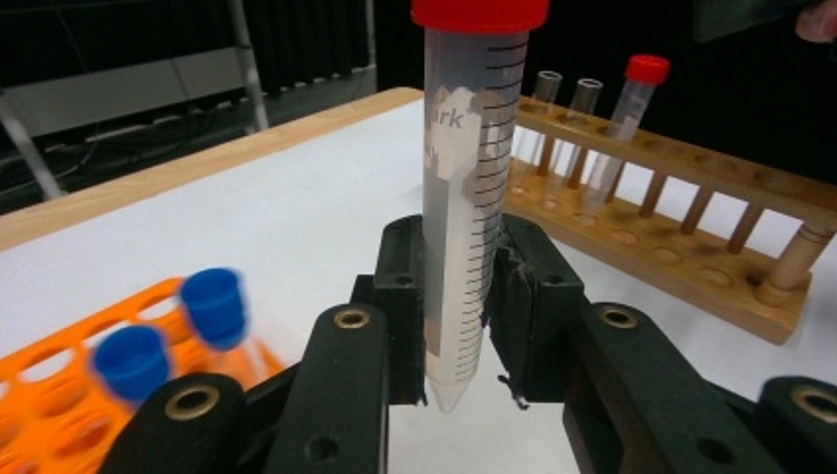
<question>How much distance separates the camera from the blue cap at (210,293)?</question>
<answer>Roughly 11.6 centimeters</answer>
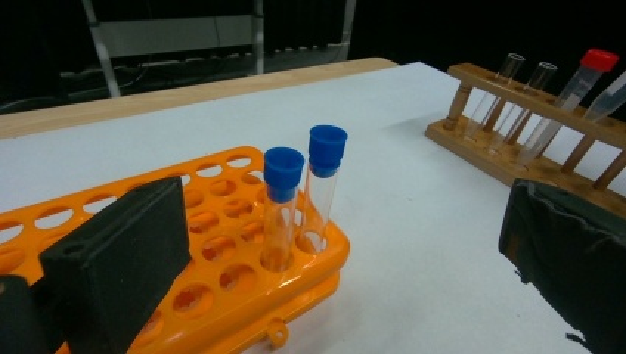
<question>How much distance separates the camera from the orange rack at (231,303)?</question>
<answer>Roughly 14.8 centimeters</answer>
